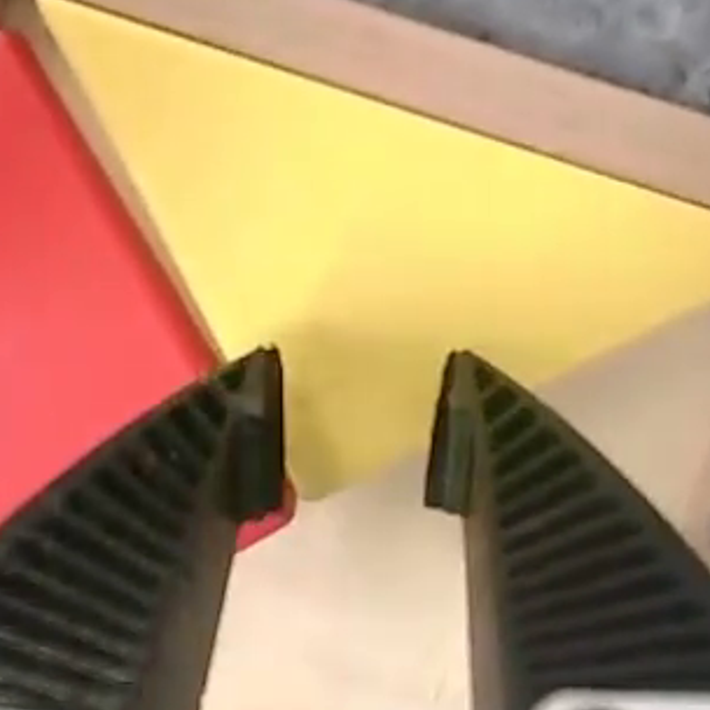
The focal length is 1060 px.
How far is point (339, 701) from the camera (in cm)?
13.9
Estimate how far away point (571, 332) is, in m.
0.13
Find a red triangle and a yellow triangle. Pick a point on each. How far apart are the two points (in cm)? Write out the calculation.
Red triangle: pixel (54, 332), depth ≈ 12.8 cm
Yellow triangle: pixel (351, 230), depth ≈ 12.7 cm
Gap in the image plane ≈ 3.8 cm
Depth gap = 12.8 − 12.7 = 0.1 cm
Straight-line distance = √(gap in the image plane² + depth gap²) = √(3.8² + 0.1²) = 3.8 cm
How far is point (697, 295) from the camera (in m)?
0.13
